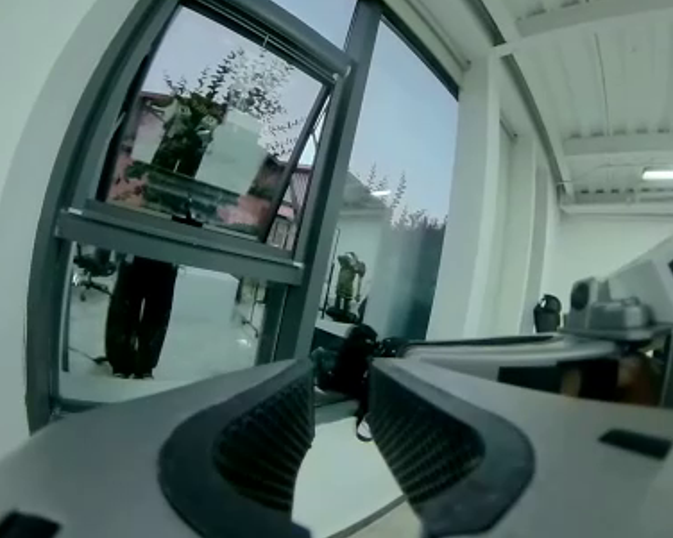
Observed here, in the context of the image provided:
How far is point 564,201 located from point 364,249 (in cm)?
371.7

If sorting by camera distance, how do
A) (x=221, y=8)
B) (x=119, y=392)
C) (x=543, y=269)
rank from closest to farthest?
(x=221, y=8) → (x=119, y=392) → (x=543, y=269)

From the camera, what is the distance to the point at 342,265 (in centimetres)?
115.2

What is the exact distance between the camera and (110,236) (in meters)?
0.568

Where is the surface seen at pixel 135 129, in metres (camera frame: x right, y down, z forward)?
(-0.563, -0.365, 0.580)

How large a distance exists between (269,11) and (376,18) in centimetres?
59.6

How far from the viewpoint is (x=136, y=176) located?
2.029 feet

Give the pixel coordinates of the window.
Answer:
(210, 233)

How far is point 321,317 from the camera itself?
1.122 metres

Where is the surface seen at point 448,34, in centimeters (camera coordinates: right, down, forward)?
(69.8, -141.0, 120.1)

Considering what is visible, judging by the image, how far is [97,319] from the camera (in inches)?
27.09

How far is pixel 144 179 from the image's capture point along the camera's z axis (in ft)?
2.076

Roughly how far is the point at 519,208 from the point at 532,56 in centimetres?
123.6

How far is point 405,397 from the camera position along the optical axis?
9.7cm

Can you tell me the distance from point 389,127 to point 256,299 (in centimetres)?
101.4

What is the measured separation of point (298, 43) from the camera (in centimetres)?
75.8

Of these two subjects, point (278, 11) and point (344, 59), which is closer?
point (278, 11)

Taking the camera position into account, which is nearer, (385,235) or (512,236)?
(385,235)
